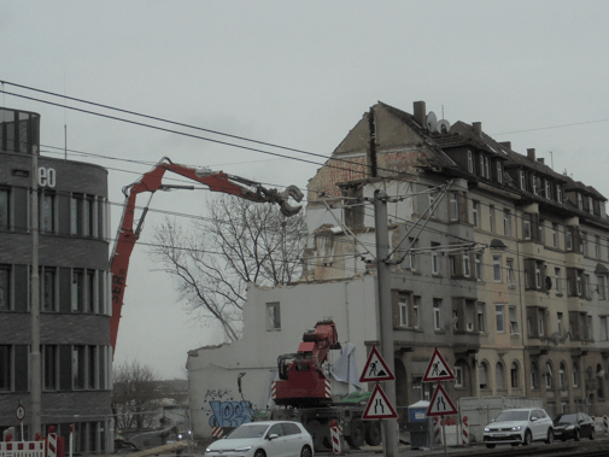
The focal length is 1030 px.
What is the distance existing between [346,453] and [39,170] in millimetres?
17522

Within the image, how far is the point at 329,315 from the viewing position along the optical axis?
171 ft

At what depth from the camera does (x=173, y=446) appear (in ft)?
137

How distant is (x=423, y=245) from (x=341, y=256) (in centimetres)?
444

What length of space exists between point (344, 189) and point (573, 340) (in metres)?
22.5

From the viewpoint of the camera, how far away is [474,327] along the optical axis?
5780 cm

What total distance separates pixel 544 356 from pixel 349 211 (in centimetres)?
1820

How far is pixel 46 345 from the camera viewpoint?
44216 mm

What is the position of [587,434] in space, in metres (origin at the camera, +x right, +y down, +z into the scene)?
(12.72, 9.25, 46.10)

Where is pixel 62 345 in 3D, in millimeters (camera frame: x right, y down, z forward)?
(-10486, 5062, 44802)

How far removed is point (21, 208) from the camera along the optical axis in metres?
43.5

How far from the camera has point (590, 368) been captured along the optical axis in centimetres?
7215

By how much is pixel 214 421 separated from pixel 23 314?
12.0m

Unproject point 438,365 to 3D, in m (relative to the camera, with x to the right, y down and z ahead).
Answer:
(2.76, 2.83, 21.22)

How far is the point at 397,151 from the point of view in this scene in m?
58.6

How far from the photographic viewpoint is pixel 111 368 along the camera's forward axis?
1835 inches

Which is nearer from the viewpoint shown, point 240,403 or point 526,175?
point 240,403

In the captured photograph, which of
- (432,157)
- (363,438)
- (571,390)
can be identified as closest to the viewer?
(363,438)

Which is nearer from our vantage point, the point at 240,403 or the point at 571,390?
the point at 240,403

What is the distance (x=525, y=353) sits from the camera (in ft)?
207

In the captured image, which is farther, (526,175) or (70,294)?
(526,175)

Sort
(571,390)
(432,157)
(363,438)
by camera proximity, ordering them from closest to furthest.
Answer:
(363,438)
(432,157)
(571,390)

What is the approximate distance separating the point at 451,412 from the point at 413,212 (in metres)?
33.9
